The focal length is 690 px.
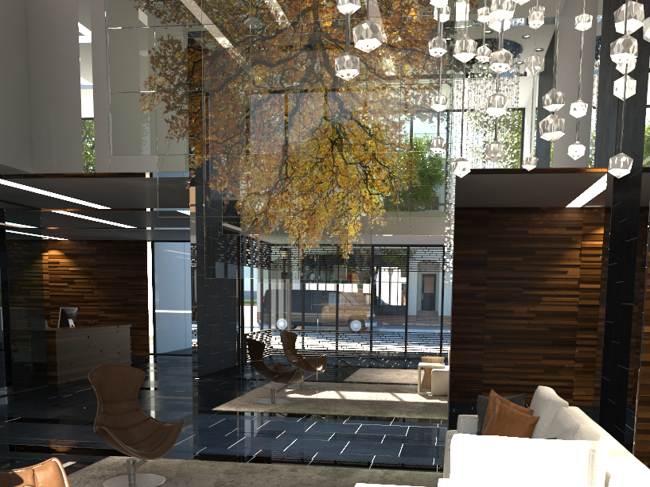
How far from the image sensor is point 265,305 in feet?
24.3

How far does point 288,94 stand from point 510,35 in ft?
7.62

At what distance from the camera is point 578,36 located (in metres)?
7.05

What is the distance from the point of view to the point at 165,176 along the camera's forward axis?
6.73 meters

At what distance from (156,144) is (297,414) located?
3.03 metres

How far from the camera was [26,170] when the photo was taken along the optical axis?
789 cm

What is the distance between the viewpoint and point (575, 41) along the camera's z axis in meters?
7.05

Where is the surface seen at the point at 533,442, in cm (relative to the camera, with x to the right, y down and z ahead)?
(95, 89, 297)

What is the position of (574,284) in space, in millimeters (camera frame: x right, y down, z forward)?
(3521, 571, 9626)

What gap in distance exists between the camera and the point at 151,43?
6.84 meters

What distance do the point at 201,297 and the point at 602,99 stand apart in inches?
178

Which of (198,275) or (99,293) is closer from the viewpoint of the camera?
(198,275)

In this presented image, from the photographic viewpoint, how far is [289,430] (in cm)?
726

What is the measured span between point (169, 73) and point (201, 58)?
1.08 feet

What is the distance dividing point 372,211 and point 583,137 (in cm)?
231

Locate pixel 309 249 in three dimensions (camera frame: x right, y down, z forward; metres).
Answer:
(-0.14, 0.07, 6.43)

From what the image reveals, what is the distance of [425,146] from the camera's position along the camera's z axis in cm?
631

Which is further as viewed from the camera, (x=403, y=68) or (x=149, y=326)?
(x=149, y=326)

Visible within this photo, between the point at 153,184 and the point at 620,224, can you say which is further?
the point at 153,184

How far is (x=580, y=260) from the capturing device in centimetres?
965

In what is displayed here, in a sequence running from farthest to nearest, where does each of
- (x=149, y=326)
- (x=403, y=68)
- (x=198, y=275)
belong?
(x=149, y=326), (x=198, y=275), (x=403, y=68)

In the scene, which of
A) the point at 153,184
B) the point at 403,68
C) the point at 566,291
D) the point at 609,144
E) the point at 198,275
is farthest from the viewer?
the point at 566,291

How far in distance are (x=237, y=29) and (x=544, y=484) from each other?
5.12 m
